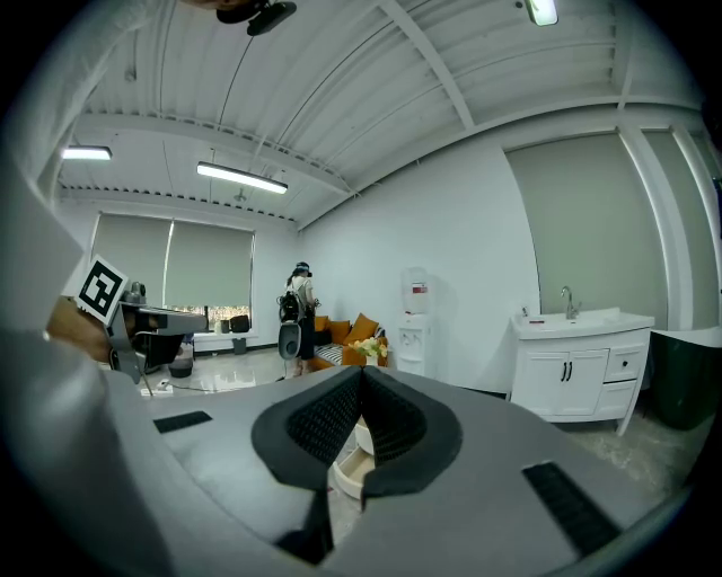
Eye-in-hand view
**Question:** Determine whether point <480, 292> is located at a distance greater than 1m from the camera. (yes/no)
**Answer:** yes

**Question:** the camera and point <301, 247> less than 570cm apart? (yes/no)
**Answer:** yes

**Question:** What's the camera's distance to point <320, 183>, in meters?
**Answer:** About 2.259m.

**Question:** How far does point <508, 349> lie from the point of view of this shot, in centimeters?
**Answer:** It's 118.8cm away.

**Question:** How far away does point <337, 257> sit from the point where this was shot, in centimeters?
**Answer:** Looks like 293.9cm.

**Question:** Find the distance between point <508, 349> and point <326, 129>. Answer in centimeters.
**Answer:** About 290.2cm.

